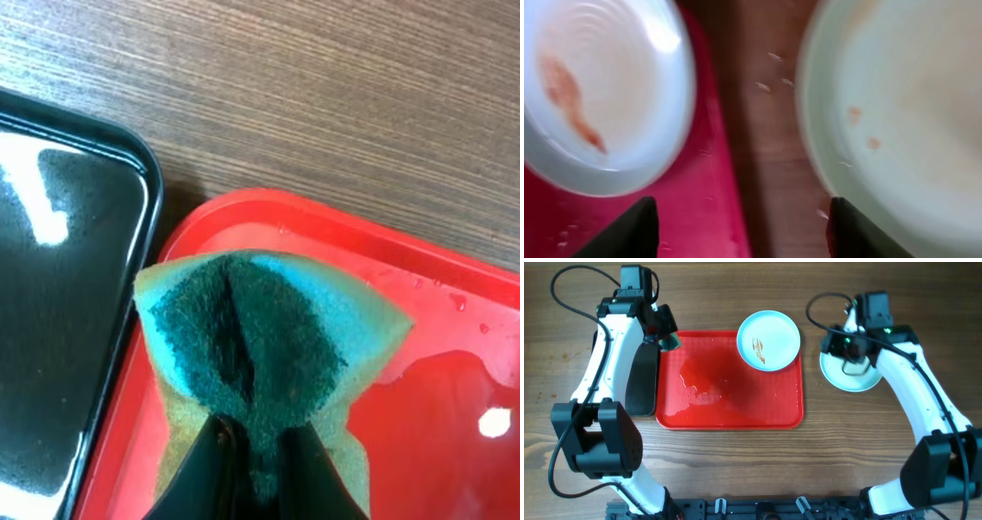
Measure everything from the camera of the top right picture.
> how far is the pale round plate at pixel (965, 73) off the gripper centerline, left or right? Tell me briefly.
11.8cm right.
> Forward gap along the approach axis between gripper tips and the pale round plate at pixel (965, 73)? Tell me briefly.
The pale round plate at pixel (965, 73): 10.2cm.
